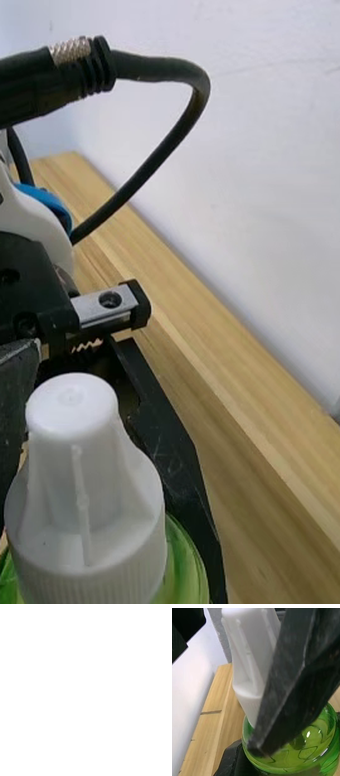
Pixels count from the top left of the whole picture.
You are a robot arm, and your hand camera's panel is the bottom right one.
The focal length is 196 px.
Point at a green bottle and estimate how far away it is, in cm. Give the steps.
Pixel: (291, 749)
Endpoints: (248, 759), (339, 744)
Apparent size = √((339 − 248)² + (759 − 744)²) = 92 px
Actual size ≈ 3.8 cm
Depth = focal length × actual size ÷ apparent size = 196 × 3.8 ÷ 92 = 8.1 cm
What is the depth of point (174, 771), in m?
0.319
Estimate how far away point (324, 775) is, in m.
0.083
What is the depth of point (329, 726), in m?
0.078
